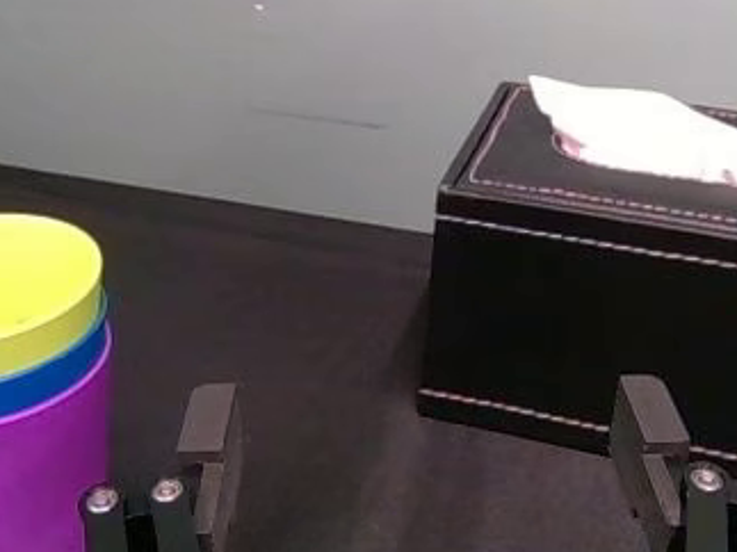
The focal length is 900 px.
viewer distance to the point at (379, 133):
739mm
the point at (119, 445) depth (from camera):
325mm
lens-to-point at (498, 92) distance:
385mm
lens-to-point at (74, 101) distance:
817mm
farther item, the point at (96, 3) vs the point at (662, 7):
the point at (96, 3)
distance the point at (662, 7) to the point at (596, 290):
404mm
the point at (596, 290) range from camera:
297mm
